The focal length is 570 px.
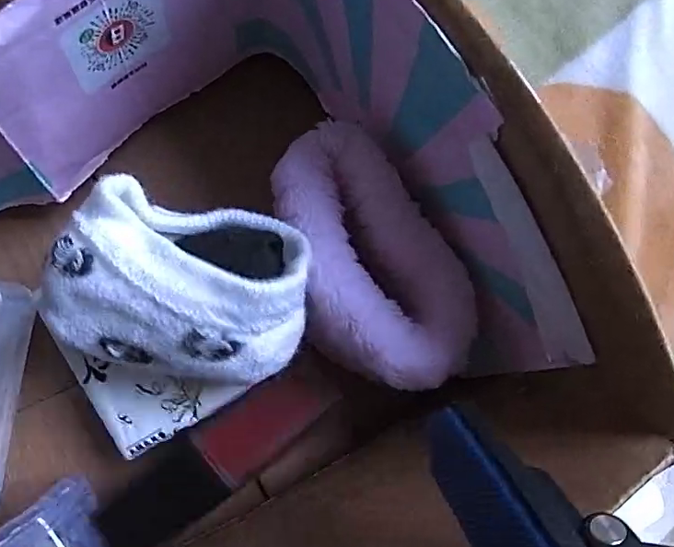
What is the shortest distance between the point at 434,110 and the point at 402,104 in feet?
0.047

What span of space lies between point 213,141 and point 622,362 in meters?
0.146

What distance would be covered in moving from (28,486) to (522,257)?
0.176m

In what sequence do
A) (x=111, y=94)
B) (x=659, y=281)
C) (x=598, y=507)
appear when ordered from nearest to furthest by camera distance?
(x=598, y=507) < (x=111, y=94) < (x=659, y=281)

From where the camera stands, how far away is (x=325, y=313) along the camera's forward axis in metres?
0.146

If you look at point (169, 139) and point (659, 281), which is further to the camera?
point (659, 281)

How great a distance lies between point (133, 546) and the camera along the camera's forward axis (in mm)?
160

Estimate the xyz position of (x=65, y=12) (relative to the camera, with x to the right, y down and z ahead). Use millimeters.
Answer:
(-61, -62, 110)

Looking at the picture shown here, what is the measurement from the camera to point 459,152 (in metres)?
0.131

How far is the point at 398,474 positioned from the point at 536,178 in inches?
3.38

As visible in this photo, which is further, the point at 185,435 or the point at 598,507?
the point at 185,435

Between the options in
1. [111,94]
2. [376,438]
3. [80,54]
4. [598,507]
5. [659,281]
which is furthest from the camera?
[659,281]

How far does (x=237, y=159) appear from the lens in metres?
0.188

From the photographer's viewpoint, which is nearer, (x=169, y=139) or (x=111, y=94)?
(x=111, y=94)

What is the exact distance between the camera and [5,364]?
0.153m

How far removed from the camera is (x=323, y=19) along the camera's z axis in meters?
0.151

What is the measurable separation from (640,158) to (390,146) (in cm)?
12.6

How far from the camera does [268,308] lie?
13.1cm

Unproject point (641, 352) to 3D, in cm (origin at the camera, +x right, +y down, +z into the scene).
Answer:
(6.8, 1.7, 11.0)

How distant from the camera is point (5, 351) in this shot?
15.2cm

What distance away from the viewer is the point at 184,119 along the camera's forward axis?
0.187m

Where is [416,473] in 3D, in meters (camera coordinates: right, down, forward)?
(0.024, 0.053, 0.146)
